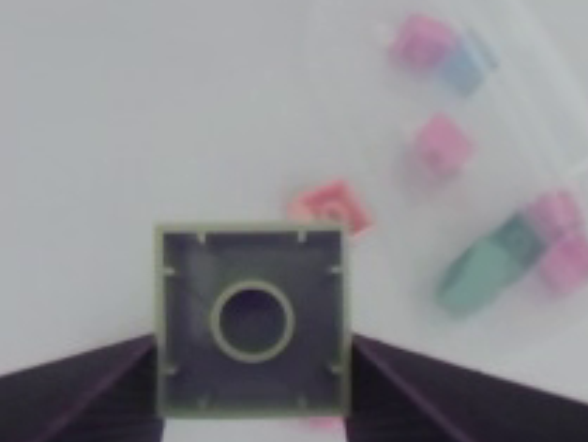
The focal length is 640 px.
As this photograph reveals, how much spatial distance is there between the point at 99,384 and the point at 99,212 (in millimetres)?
256

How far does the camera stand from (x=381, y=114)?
15.61 inches

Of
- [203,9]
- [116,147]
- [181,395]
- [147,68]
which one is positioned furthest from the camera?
[203,9]

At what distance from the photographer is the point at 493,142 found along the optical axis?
1.361ft

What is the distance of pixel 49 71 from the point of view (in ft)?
1.127

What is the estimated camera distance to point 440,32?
447 millimetres

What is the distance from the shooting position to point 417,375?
0.254 ft

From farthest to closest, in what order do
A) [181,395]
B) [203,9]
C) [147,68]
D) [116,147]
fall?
[203,9] > [147,68] > [116,147] > [181,395]

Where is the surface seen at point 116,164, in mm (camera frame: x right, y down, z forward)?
(-94, -29, 330)

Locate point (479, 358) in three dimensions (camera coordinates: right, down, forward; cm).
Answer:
(10.3, 7.7, 33.9)

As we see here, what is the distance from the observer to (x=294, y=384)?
3.97 inches

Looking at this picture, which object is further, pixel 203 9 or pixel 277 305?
pixel 203 9

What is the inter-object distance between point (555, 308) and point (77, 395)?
1.174 ft

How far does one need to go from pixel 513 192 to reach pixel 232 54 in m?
0.200

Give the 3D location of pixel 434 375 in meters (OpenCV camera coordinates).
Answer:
(0.018, 0.020, 0.078)

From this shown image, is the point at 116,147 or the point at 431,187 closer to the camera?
the point at 116,147

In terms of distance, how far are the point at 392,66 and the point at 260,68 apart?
0.309 ft

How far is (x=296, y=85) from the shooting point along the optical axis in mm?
388

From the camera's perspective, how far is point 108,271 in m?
0.304

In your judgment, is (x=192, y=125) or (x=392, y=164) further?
(x=392, y=164)

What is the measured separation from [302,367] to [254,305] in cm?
1.3

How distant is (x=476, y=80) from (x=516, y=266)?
0.456 ft

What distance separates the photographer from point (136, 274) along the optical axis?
30.7cm
